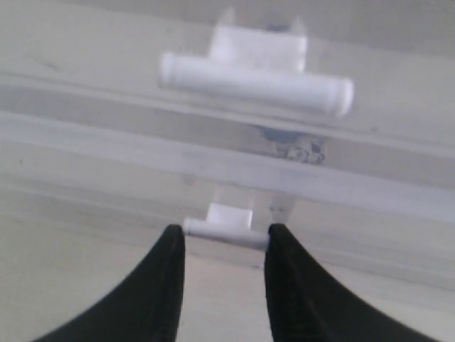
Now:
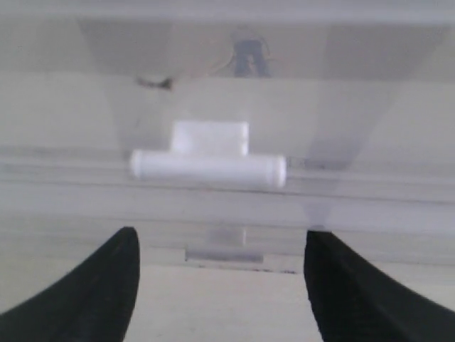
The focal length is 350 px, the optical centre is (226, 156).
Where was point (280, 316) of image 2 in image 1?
hidden
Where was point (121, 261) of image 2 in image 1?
on the gripper
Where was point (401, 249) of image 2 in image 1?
[426, 265]
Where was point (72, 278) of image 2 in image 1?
on the gripper
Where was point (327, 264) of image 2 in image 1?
on the gripper
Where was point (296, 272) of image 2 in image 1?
hidden
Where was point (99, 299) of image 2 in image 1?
on the gripper
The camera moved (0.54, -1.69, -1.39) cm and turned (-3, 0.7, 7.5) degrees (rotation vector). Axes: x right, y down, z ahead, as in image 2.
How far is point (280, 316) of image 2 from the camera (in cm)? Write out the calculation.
Match in image 1: hidden, so can't triangulate
Depth: about 15.5 cm
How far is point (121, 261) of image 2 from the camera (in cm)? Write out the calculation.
Match in image 1: it moves with the camera, so can't triangulate
Depth: about 9.6 cm
